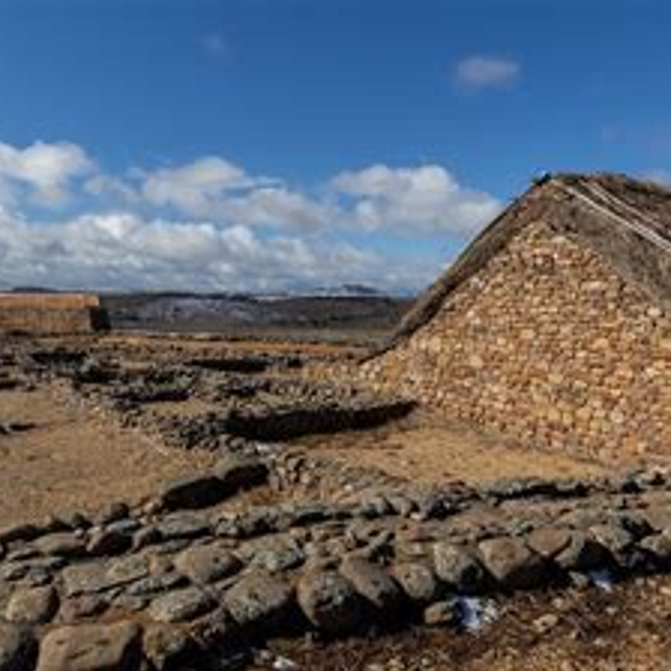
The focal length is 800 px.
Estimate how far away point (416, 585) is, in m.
5.748
